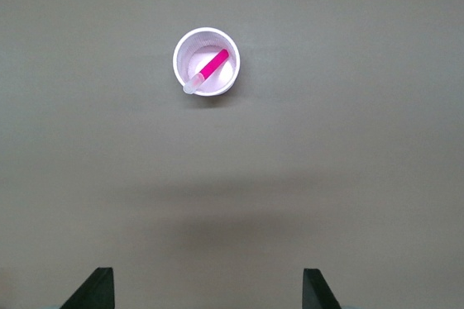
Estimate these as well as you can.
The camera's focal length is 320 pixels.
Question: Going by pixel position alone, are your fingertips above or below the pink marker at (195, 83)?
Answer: below

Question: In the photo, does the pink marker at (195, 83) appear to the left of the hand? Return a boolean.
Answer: true

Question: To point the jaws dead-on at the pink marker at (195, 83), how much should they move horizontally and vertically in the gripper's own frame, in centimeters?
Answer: 3.6 cm to the left and 13.4 cm up

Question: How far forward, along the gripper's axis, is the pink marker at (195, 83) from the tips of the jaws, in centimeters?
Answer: about 27.2 cm

